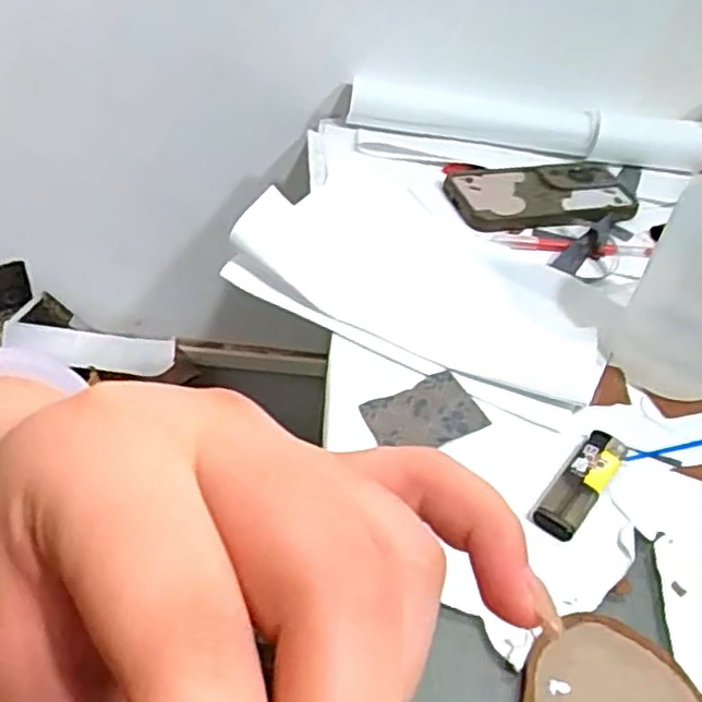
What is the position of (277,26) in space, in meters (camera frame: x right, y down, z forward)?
(-0.067, -0.294, 0.665)

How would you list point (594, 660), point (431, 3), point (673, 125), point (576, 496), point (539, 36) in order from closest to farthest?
point (594, 660), point (576, 496), point (431, 3), point (539, 36), point (673, 125)

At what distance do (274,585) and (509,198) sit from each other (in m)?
0.545

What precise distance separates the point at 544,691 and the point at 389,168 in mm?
469

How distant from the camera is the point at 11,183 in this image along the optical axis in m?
0.777

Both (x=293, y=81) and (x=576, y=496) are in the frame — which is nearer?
(x=576, y=496)

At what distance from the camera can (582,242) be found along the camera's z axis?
0.576 m

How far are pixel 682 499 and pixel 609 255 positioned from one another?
0.765 feet

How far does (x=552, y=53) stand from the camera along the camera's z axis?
65.2 centimetres

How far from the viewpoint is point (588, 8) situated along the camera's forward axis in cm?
58.7

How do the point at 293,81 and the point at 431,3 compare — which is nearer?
the point at 431,3

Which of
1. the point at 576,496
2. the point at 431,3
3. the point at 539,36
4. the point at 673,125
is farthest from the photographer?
the point at 673,125

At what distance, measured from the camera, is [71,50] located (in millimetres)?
635

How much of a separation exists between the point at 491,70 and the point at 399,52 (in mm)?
90

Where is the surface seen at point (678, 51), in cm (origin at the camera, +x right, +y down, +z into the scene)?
(29.7, -27.1, 66.6)

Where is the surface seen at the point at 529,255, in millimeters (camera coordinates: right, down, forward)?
(137, -73, 564)

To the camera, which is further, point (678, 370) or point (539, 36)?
point (539, 36)

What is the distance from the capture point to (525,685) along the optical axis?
31.7cm

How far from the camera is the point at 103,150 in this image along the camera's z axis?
729 mm

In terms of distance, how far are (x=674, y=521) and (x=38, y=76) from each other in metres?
0.629

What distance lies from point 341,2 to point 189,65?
248 mm

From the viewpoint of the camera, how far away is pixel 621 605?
359 millimetres

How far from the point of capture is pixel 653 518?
0.397 m
